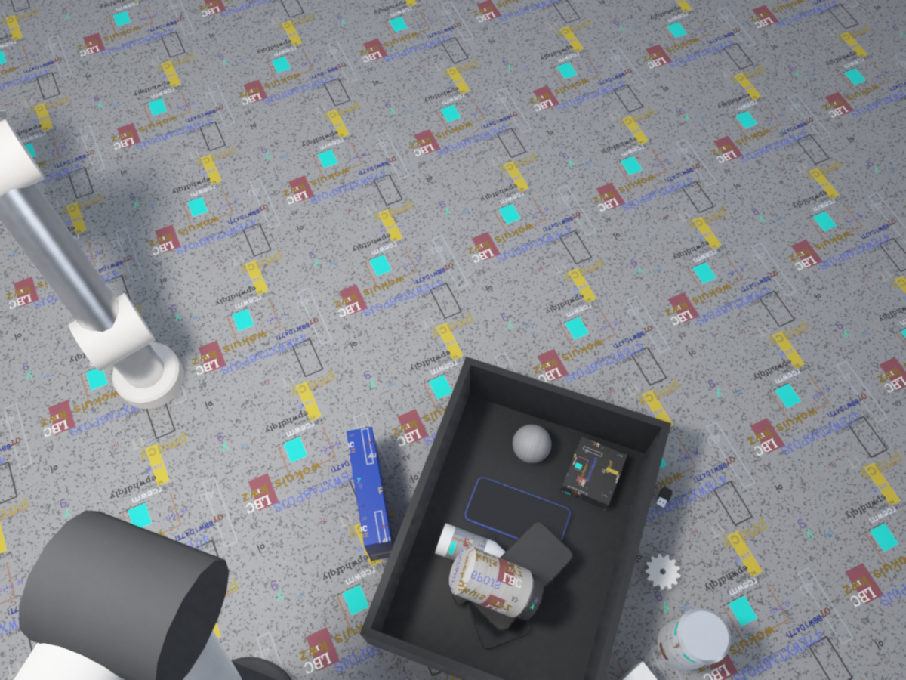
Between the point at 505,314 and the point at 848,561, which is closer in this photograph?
the point at 848,561

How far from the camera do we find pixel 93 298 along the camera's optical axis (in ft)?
3.621

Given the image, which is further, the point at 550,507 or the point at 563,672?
the point at 550,507

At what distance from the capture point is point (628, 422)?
3.907 ft

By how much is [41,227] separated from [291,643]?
24.87 inches

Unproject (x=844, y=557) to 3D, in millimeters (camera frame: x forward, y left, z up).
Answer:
(1208, -558, -311)

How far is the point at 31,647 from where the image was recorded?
1158 millimetres

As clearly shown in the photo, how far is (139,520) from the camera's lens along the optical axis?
1231 millimetres

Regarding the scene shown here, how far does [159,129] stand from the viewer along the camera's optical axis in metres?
1.534

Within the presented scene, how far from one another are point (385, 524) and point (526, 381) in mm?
278

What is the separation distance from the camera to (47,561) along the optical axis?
1.991ft

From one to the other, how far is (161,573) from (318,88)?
1.157m

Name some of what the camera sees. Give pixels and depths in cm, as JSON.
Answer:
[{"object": "jar", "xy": [496, 583], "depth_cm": 105.8}, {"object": "gear", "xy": [667, 570], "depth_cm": 118.9}]

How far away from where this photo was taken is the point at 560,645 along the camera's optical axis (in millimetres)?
1155

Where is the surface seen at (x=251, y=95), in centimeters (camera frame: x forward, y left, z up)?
(156.8, 37.2, 45.2)

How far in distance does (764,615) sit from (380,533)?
1.790 ft

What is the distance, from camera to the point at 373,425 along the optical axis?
129.4 cm

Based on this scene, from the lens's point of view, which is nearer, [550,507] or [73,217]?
[550,507]
